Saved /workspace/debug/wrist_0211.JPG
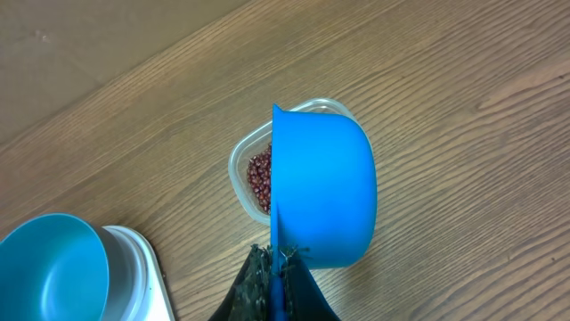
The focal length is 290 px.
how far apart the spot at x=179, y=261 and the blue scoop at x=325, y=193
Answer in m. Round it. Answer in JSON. {"result_m": 0.35}
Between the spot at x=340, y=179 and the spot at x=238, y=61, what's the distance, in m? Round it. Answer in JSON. {"result_m": 0.42}
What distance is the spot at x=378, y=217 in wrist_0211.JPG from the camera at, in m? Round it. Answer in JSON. {"result_m": 0.36}
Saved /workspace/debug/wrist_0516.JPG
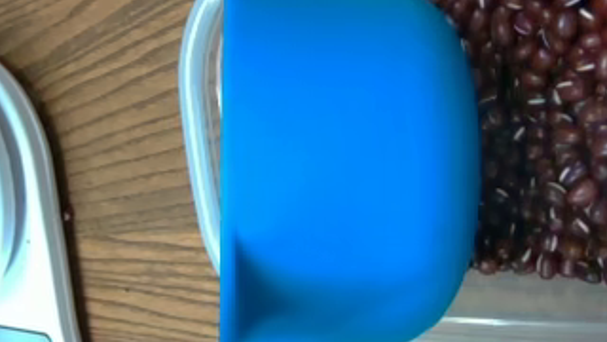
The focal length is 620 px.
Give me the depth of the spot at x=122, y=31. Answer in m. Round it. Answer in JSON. {"result_m": 0.29}
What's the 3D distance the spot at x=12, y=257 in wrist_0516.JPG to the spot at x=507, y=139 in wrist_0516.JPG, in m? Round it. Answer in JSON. {"result_m": 0.26}
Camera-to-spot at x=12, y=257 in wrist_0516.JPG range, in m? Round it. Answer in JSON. {"result_m": 0.32}
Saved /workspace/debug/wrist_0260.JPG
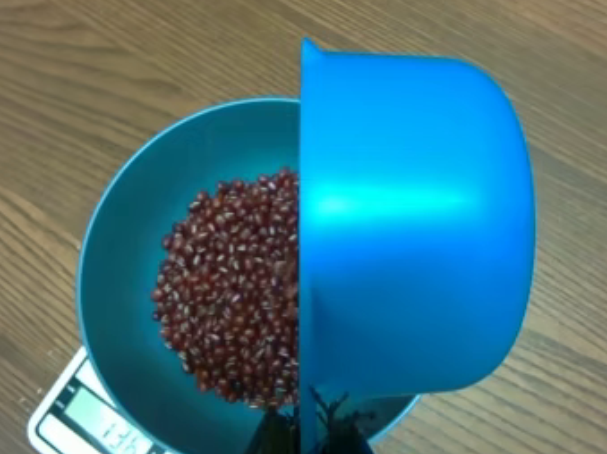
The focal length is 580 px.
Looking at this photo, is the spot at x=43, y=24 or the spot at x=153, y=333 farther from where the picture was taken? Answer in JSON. {"result": "spot at x=43, y=24"}
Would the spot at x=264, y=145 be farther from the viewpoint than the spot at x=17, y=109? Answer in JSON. {"result": false}
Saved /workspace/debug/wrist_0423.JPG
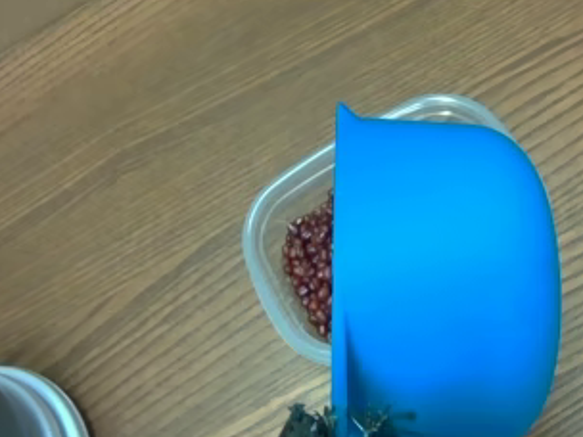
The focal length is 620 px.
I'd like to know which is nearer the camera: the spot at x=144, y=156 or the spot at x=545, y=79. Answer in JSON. {"result": "spot at x=545, y=79"}
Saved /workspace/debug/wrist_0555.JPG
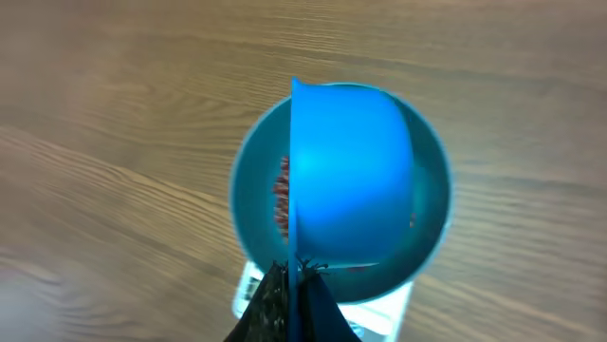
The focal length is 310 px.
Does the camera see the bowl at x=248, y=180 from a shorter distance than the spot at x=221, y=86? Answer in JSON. {"result": true}
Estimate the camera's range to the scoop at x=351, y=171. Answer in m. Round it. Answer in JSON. {"result_m": 0.10}
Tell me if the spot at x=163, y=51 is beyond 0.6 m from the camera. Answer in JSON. {"result": false}
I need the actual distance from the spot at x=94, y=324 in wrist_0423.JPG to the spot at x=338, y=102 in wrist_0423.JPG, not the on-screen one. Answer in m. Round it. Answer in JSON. {"result_m": 0.23}
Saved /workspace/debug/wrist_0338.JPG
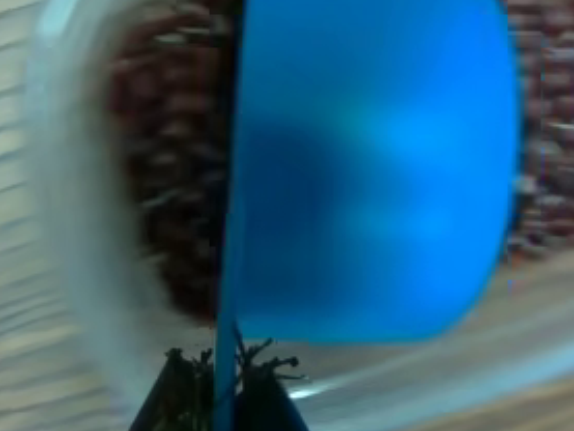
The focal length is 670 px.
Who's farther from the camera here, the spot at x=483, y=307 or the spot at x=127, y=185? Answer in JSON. {"result": "spot at x=483, y=307"}
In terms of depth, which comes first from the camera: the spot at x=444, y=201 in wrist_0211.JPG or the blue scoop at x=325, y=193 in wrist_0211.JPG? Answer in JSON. {"result": "blue scoop at x=325, y=193 in wrist_0211.JPG"}
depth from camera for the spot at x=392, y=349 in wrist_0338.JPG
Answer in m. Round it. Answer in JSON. {"result_m": 0.23}
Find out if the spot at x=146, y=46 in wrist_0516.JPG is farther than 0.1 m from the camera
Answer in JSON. {"result": true}
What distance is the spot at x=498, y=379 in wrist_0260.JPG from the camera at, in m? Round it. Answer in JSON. {"result_m": 0.34}
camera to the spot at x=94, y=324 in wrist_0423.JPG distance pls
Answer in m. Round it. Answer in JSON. {"result_m": 0.44}
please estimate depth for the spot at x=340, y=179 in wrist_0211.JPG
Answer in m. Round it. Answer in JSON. {"result_m": 0.11}
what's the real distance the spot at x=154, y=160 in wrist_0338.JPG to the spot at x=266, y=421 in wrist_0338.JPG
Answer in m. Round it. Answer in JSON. {"result_m": 0.10}
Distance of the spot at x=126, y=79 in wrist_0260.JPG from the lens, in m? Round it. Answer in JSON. {"result_m": 0.40}
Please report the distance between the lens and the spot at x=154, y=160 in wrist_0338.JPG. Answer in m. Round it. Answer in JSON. {"result_m": 0.17}
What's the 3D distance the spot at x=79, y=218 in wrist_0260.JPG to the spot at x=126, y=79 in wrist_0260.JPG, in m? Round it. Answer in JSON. {"result_m": 0.10}
